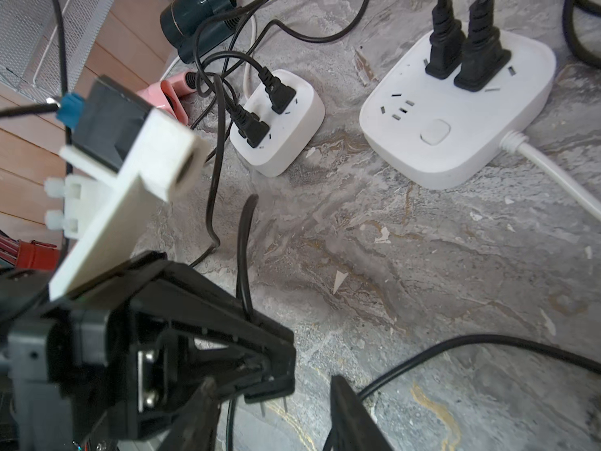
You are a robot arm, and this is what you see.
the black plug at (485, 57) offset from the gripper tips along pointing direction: 5 in.
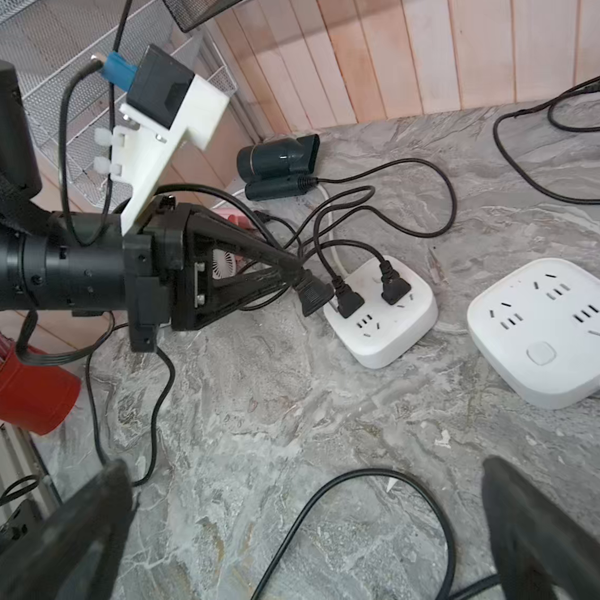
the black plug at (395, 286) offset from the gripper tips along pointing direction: 10 in.
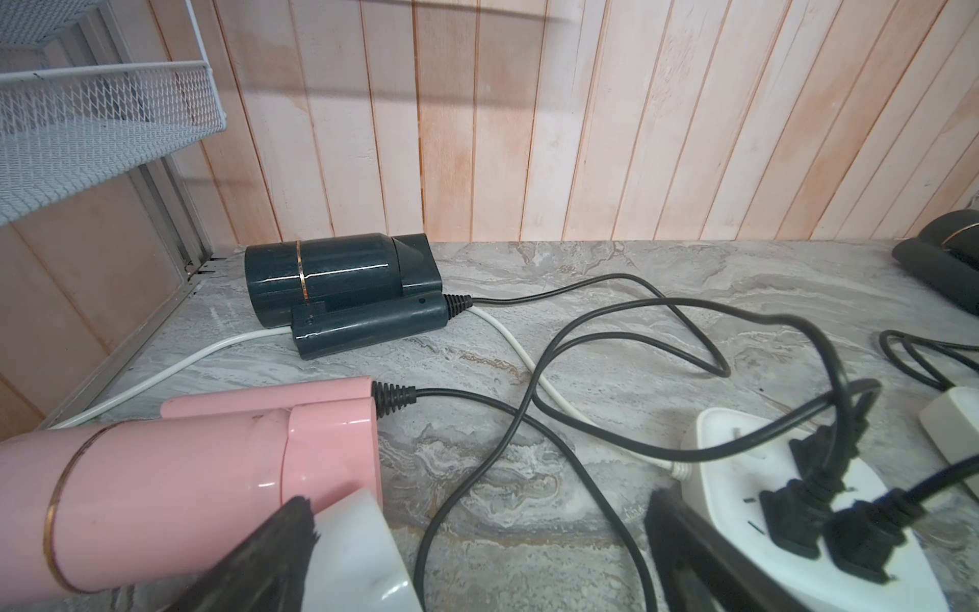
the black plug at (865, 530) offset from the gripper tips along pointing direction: 1 in.
